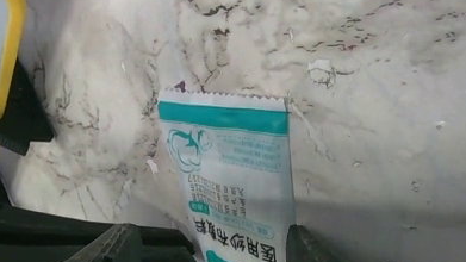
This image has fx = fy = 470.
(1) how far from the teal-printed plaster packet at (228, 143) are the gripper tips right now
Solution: 0.034 metres.
